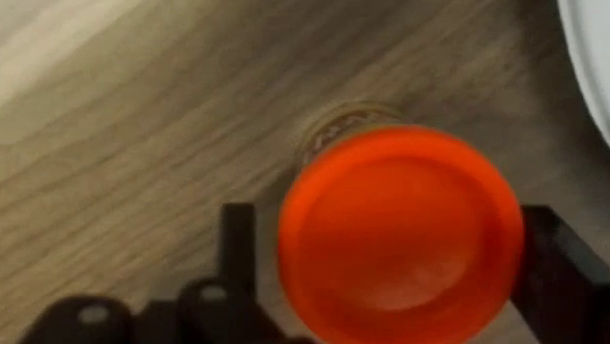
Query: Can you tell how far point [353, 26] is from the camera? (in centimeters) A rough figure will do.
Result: 20 cm
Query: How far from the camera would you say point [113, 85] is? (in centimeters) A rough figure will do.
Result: 20 cm
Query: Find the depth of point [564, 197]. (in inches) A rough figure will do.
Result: 8 in
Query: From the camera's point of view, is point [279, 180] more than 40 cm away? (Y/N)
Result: N
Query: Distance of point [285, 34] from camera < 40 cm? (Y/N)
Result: Y
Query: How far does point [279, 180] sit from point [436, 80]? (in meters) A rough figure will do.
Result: 0.05 m
